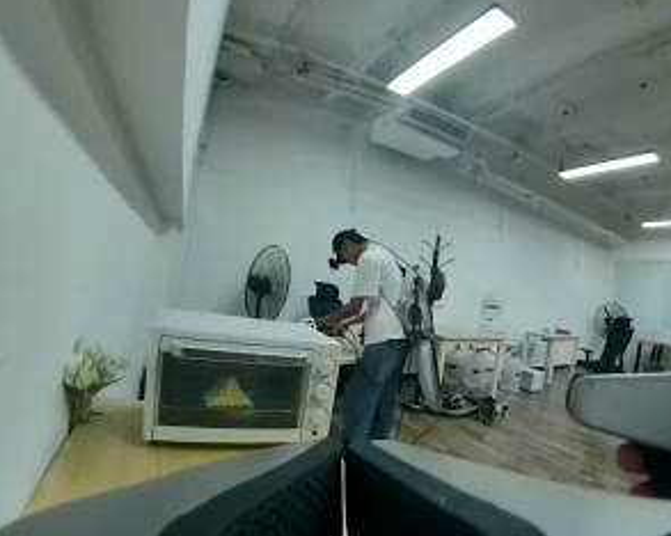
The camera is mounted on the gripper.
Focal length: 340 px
Which is farther from the spot the photo was taken from, the spot at pixel (145, 211) or the spot at pixel (635, 136)? Answer: The spot at pixel (635, 136)
With the spot at pixel (413, 477) as zero, what's the depth of the spot at pixel (525, 347)? Answer: 471 cm
Camera-to-spot at pixel (28, 292) range? Answer: 40 cm
Is the separation between the spot at pixel (381, 150) and the camera under 200 cm? Yes or no? Answer: No
